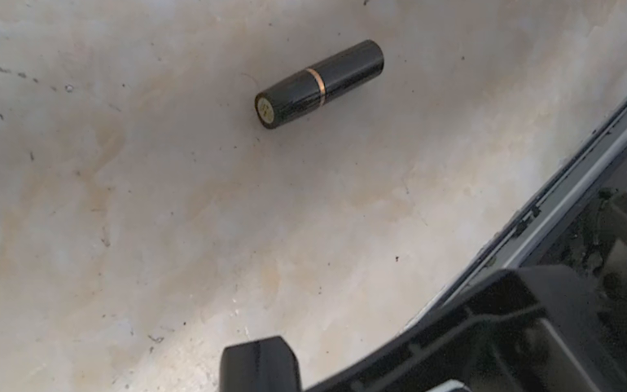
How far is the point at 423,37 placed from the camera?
14.12 inches

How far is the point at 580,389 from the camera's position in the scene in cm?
10.9

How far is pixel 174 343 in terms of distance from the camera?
0.25 metres

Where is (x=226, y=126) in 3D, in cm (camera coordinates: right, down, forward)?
(-4.4, -3.0, 27.1)

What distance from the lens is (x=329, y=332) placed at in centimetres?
30.2

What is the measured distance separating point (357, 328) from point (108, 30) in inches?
7.68

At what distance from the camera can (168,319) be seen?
246mm

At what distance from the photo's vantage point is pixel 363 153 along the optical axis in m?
0.33

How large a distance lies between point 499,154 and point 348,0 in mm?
153

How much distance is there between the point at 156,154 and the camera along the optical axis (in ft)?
0.81

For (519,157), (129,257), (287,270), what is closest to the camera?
(129,257)

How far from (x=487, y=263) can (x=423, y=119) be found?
10.5 cm

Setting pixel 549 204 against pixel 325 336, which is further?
pixel 549 204

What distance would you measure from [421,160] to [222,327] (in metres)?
0.16

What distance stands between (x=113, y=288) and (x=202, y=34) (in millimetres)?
120

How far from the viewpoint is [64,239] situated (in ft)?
0.72

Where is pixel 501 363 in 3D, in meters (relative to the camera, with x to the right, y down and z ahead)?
(0.040, 0.034, 0.120)

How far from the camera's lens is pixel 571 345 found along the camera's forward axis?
11.5 cm

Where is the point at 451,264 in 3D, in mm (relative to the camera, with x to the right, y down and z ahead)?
(88, 44, 365)

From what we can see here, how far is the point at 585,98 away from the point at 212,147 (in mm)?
333

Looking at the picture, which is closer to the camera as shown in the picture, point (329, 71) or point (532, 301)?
point (532, 301)

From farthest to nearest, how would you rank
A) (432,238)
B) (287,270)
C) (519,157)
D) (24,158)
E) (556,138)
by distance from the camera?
(556,138) > (519,157) > (432,238) > (287,270) > (24,158)

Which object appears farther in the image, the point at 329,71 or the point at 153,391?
the point at 329,71
